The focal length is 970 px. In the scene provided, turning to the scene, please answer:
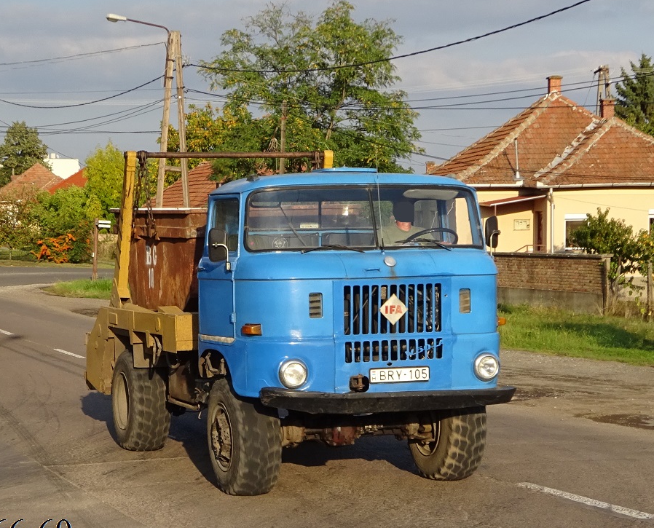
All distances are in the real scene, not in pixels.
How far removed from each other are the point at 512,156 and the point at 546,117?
10.2ft

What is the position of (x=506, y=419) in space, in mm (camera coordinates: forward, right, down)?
(10783, 1994, 1723)

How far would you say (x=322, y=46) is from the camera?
37.4 m

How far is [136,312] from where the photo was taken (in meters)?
8.78

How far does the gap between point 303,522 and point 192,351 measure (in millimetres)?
2290

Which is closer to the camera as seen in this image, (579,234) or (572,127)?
(579,234)

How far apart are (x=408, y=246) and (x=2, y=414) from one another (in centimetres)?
617

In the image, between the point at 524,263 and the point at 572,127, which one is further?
the point at 572,127

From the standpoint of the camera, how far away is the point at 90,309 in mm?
28402

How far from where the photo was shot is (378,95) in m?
37.5

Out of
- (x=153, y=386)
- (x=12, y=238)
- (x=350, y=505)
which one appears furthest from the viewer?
(x=12, y=238)

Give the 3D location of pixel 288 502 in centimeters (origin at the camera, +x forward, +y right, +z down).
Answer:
(691, -27, 170)

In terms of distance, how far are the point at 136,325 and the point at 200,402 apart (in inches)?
52.1

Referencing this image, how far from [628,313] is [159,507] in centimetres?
1636

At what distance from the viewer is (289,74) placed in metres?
38.2

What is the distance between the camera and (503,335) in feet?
63.1

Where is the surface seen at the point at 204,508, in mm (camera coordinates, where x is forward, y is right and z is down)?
(6785, -856, 1707)

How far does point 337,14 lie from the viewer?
36.7 metres

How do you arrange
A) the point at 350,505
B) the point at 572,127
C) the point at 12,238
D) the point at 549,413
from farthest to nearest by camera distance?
1. the point at 12,238
2. the point at 572,127
3. the point at 549,413
4. the point at 350,505

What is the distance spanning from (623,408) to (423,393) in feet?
19.2

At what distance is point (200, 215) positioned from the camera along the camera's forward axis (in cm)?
834

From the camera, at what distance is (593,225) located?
2509cm
